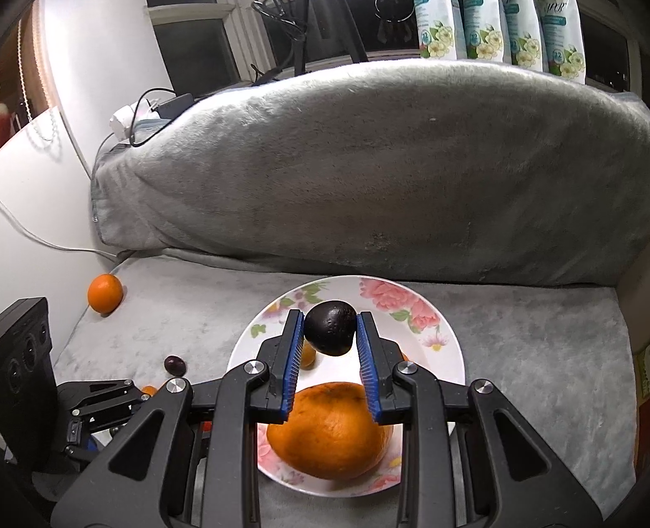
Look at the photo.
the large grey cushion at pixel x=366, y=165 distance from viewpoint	0.172 metres.
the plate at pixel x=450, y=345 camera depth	0.163 metres.
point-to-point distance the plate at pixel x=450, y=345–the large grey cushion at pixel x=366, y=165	0.143 metres.
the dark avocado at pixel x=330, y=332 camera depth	0.113 metres.
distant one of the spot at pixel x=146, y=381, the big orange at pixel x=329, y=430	The spot at pixel x=146, y=381.
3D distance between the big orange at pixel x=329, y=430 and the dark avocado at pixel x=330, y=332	0.052 metres.
